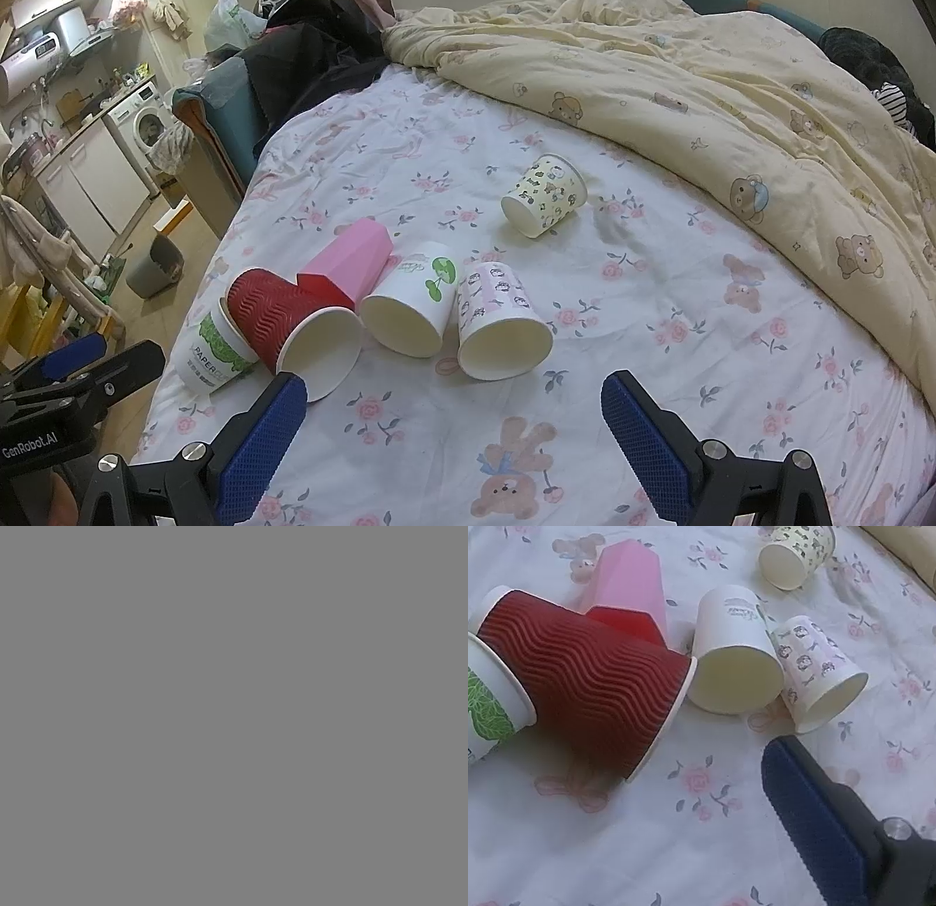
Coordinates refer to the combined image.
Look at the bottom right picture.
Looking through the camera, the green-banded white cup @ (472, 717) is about 20.0 centimeters away.
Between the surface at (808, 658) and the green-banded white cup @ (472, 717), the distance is 23.1 centimeters.
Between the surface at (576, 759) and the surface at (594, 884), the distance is 8.3 centimeters.
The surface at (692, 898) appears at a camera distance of 25.5 centimeters.
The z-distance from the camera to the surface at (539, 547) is 33.8 centimeters.
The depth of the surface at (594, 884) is 23.5 centimeters.
